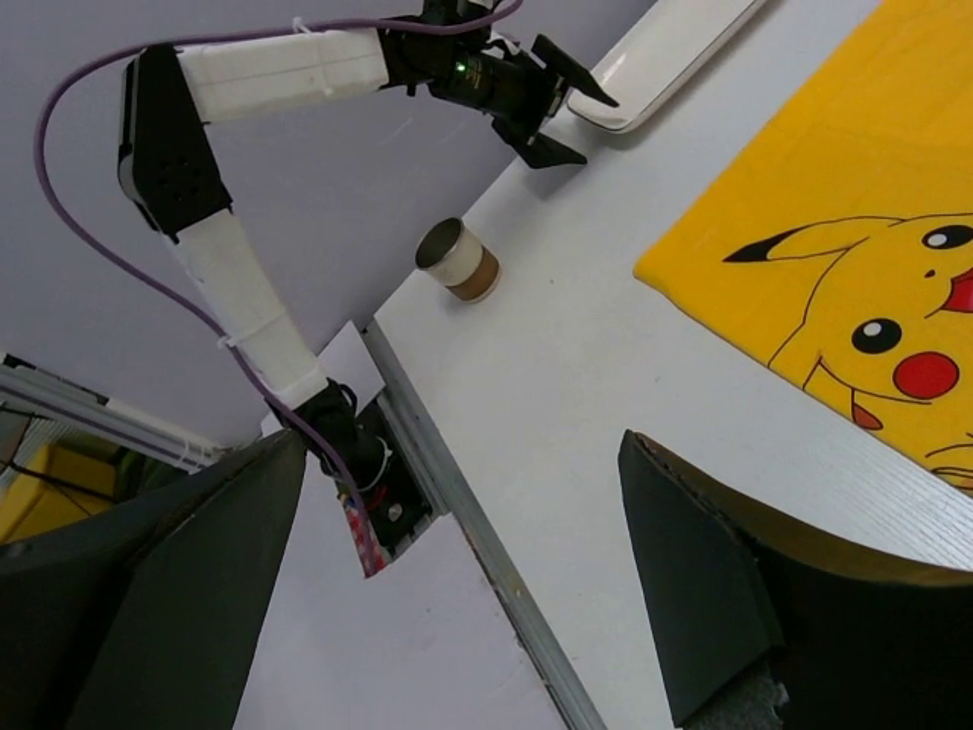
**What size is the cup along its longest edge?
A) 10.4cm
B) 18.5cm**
A)

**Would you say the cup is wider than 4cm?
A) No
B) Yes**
B)

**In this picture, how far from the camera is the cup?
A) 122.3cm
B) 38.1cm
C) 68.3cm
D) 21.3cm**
C)

